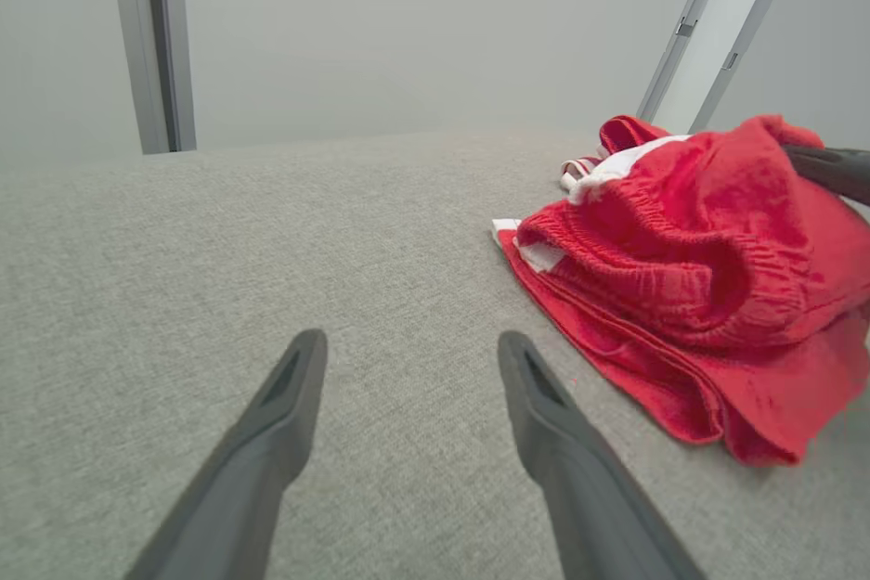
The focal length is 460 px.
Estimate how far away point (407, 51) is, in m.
0.66
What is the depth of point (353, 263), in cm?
20.8
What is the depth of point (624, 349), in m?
0.19
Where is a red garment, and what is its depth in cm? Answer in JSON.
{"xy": [719, 281], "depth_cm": 17.1}
